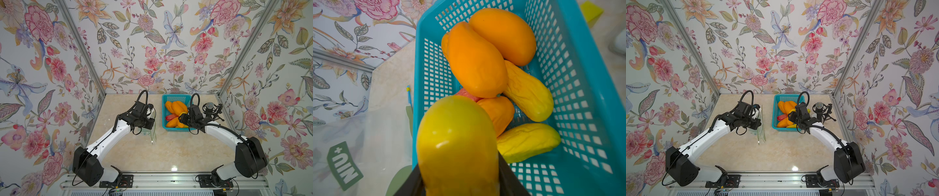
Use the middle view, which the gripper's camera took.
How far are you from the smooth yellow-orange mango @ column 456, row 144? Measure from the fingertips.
About 4.5 cm
